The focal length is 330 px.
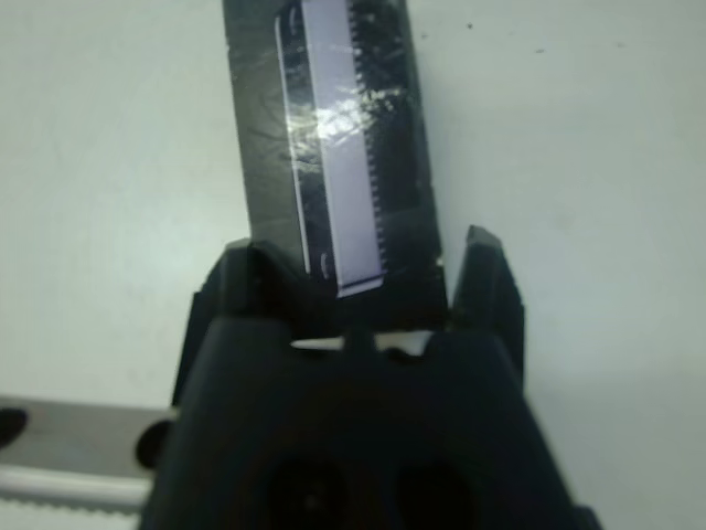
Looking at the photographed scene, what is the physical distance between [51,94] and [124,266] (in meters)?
0.080

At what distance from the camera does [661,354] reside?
102 millimetres

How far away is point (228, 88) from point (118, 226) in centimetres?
6.5

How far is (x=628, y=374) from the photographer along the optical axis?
0.101m

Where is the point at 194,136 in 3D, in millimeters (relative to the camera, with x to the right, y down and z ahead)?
(-51, -48, 120)

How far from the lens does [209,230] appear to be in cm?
11.3

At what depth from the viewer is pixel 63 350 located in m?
0.107

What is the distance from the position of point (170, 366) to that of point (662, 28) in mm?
230

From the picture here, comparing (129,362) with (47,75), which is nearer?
(129,362)

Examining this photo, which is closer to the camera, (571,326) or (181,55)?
(571,326)

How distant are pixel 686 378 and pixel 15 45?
28.3 centimetres

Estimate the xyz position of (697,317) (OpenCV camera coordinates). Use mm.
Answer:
(120, 17, 103)

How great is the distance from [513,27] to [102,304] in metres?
0.184

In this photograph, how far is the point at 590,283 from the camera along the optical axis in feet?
0.350

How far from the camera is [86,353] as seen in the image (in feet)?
0.349

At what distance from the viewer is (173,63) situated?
127 millimetres

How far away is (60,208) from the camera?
0.382ft

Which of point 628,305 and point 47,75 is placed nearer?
point 628,305

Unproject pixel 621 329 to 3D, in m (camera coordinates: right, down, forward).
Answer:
(0.093, 0.020, 0.104)

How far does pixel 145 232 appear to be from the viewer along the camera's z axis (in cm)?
11.4

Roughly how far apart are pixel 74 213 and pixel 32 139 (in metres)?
0.038
